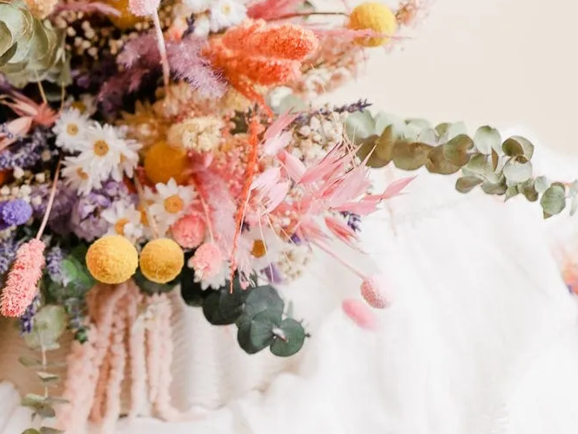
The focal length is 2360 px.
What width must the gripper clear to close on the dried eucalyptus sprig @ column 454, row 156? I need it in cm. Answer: 3 cm wide.
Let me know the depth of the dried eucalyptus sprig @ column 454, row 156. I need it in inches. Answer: 52 in, roughly.
